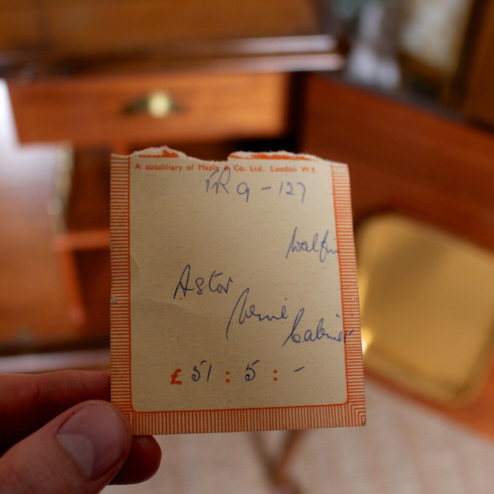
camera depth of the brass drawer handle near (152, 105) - 109.0 cm
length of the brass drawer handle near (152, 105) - 7.7 cm
